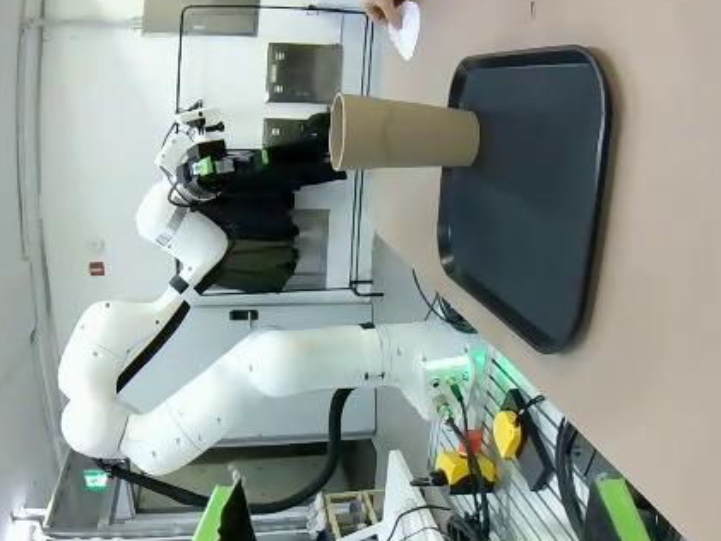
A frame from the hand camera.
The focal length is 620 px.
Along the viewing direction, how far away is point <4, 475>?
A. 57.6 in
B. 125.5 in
B
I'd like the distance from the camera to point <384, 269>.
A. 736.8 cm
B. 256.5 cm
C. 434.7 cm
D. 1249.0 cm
C
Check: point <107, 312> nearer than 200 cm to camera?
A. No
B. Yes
B
